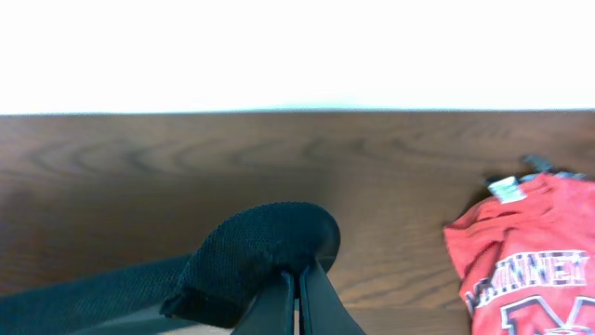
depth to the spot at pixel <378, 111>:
0.59 metres.
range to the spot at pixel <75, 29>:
0.43 metres.
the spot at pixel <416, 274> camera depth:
0.46 metres.
